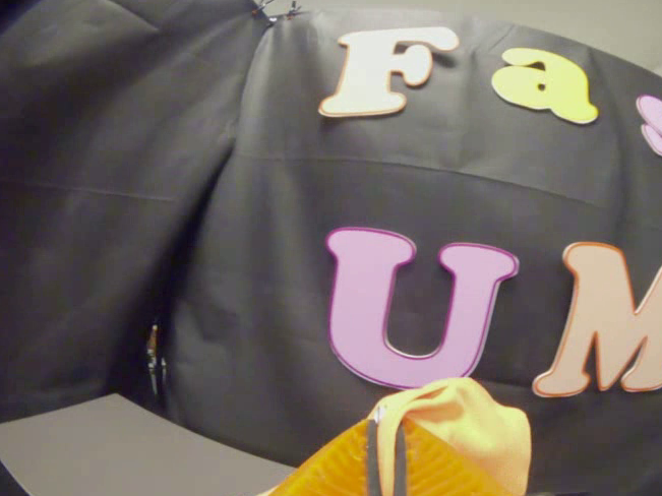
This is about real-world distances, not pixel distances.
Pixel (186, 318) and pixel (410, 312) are 0.441 m apart.
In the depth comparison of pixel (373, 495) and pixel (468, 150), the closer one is pixel (373, 495).
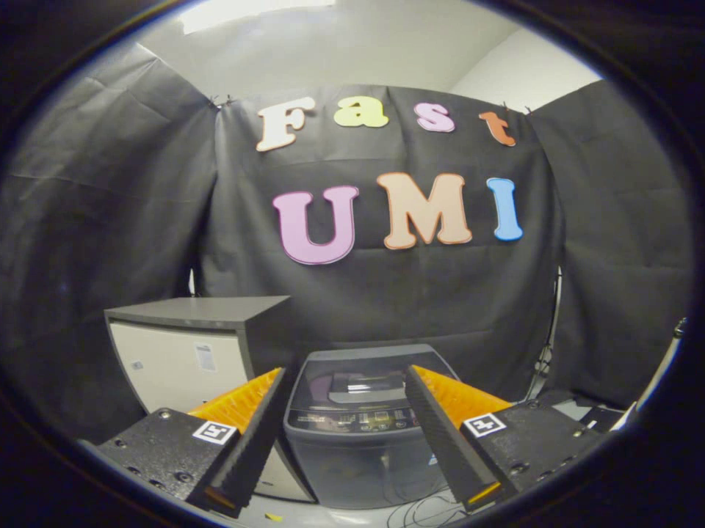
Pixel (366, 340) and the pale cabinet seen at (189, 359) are 0.610 m apart.
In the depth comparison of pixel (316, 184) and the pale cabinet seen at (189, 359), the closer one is the pale cabinet seen at (189, 359).
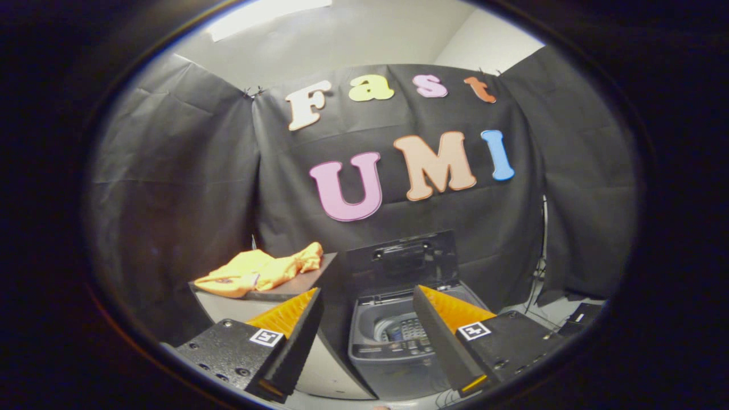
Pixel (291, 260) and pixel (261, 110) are 0.997 m apart.
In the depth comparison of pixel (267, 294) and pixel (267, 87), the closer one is pixel (267, 294).
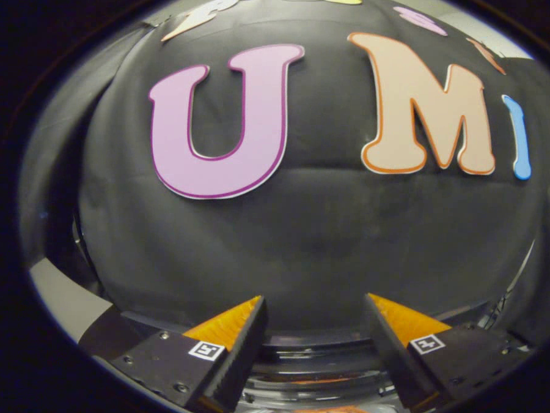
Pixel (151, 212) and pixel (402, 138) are 0.447 m apart.
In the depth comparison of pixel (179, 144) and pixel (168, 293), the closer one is pixel (179, 144).
